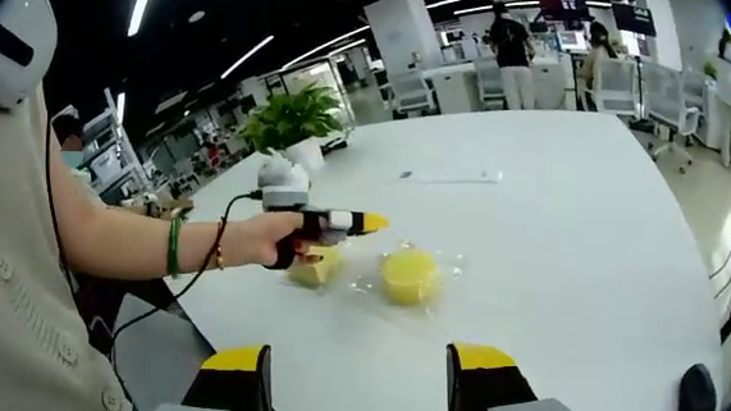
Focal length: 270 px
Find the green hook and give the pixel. no green hook visible
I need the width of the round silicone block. ~81mm
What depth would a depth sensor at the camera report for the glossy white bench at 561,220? ~366mm
